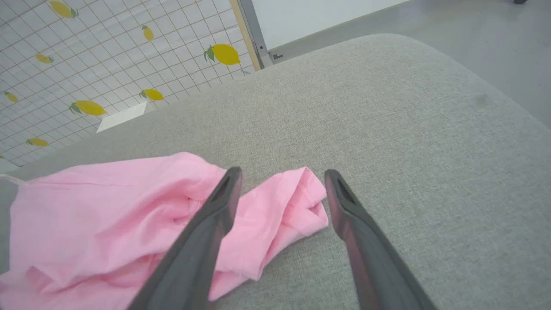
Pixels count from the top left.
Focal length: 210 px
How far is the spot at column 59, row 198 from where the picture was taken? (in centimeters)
22
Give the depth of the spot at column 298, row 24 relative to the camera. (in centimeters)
92
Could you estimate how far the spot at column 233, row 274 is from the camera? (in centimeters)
16
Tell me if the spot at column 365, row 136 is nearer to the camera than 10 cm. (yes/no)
no
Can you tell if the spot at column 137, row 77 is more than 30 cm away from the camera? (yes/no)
yes
